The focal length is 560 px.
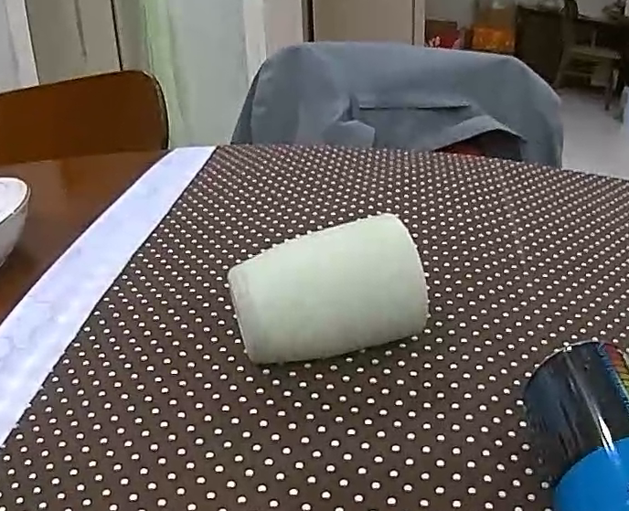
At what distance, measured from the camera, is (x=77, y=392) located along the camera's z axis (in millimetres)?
325

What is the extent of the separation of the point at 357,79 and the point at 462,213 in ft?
1.413

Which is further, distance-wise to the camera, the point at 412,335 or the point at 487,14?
the point at 487,14

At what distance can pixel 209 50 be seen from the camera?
216.4cm

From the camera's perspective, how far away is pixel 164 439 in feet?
0.953

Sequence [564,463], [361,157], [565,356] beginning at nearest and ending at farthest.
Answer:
1. [564,463]
2. [565,356]
3. [361,157]

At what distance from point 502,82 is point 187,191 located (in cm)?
53.2

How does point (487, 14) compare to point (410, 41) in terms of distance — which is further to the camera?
point (487, 14)

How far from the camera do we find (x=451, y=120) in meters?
0.837

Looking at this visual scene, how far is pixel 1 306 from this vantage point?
1.359ft

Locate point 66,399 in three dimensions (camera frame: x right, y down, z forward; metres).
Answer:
(-0.156, 0.084, 0.320)

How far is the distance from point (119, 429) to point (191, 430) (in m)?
0.044

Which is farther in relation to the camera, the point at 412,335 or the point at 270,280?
the point at 412,335

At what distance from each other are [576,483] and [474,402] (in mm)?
104

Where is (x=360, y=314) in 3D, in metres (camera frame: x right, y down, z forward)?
(0.026, 0.033, 0.315)

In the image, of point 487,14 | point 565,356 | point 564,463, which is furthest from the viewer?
point 487,14

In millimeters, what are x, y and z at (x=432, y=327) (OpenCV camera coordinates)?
(79, 47, 370)

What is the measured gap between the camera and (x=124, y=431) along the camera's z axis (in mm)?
296

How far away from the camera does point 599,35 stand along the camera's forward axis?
3884mm

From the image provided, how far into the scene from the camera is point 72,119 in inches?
33.03

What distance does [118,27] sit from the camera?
2036 mm

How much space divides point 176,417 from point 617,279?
1.180 feet

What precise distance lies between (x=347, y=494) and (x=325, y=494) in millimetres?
11
